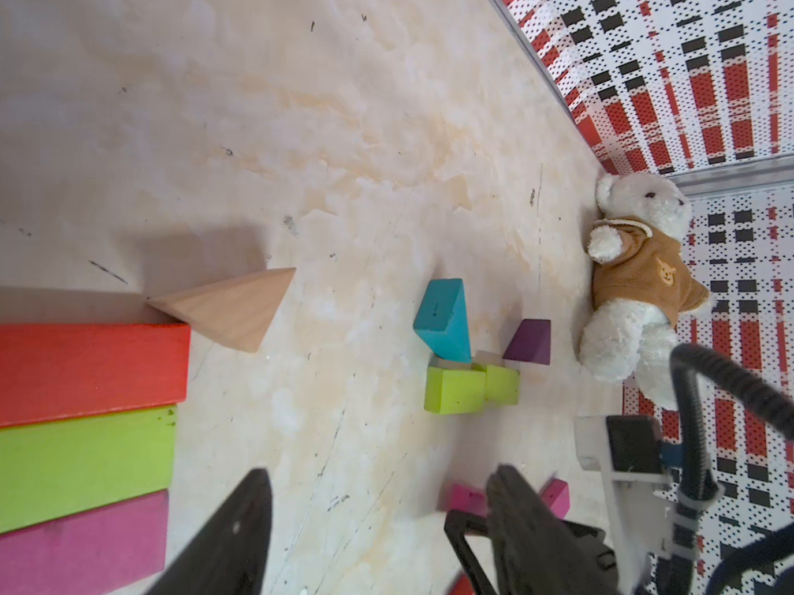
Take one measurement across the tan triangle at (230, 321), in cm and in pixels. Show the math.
Actual size: about 2.7 cm
Edge pixels: (220, 281), (237, 350)
Size in pixels = sqrt((237 - 220)^2 + (350 - 281)^2) = 71 px
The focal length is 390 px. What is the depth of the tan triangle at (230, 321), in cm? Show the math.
Depth = focal length * actual size / size in pixels = 390 * 2.7 / 71 = 14.8 cm
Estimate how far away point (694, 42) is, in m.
0.47
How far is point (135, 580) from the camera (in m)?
0.14
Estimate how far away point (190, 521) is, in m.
0.17
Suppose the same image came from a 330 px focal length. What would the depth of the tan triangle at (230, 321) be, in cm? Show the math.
Depth = focal length * actual size / size in pixels = 330 * 2.7 / 71 = 12.5 cm
